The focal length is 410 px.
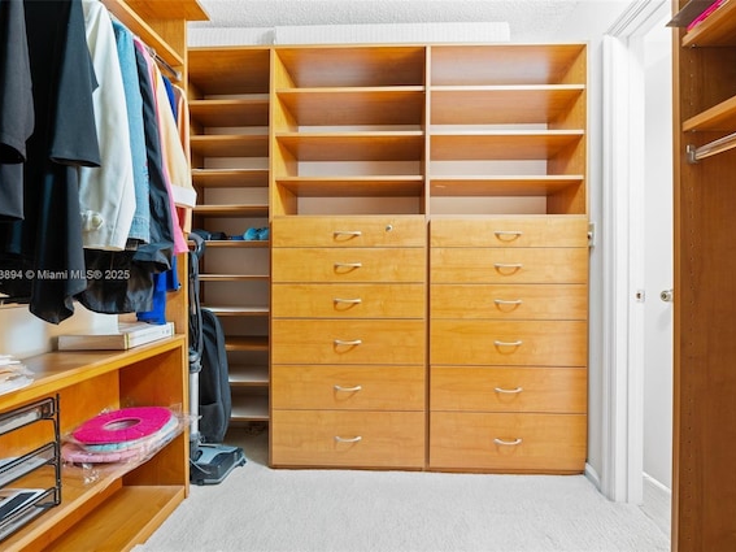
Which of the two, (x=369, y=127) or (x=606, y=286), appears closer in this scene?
(x=606, y=286)

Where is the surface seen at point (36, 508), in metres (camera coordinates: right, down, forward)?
(-0.88, 0.62, 1.13)

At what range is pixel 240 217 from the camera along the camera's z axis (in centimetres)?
250

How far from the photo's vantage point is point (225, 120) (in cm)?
234

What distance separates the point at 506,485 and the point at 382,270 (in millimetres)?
1118

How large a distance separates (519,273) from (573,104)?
0.90 meters

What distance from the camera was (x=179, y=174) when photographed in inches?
57.5

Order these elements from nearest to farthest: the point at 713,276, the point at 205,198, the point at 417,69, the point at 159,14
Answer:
the point at 713,276 → the point at 159,14 → the point at 417,69 → the point at 205,198

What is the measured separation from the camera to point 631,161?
1.70 m

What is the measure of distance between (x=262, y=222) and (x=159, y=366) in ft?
3.54

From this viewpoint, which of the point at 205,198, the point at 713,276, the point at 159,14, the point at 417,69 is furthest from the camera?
the point at 205,198

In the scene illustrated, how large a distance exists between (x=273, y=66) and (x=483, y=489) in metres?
2.17

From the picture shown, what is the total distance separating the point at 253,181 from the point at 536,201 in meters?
1.63

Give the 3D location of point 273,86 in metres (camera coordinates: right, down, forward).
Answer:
(-0.45, -0.91, 1.99)

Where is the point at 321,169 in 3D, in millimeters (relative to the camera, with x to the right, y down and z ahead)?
(-273, -627, 2434)

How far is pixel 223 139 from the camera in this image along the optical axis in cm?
213

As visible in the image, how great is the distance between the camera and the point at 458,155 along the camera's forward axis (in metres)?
2.28

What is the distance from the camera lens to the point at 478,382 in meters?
1.92

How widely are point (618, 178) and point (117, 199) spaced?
1814 mm

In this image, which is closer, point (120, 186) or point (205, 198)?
point (120, 186)

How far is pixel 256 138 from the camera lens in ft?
6.93

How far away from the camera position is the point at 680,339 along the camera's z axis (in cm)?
103

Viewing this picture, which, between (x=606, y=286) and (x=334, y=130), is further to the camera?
(x=334, y=130)
